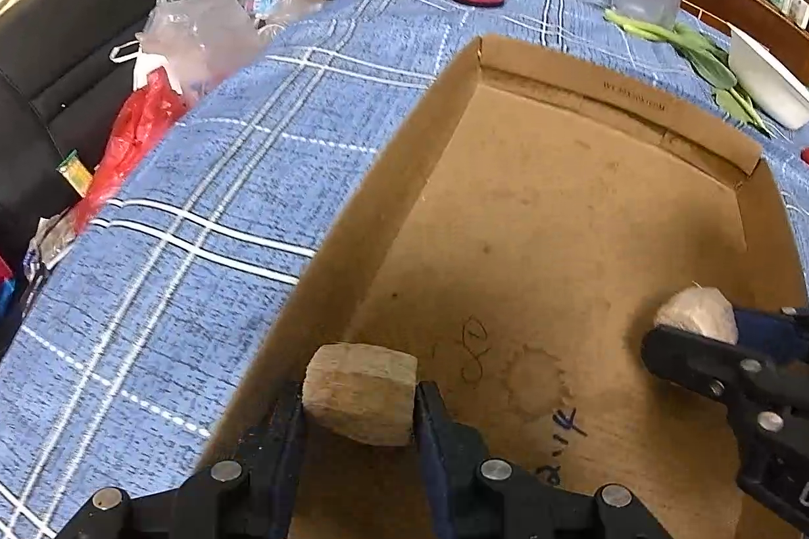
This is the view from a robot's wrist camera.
Considering only the image's vertical axis, the way the empty cardboard box at x=421, y=126 lies from the tan fruit chunk is up.
the empty cardboard box at x=421, y=126 is the destination; in depth from the camera, the tan fruit chunk goes farther
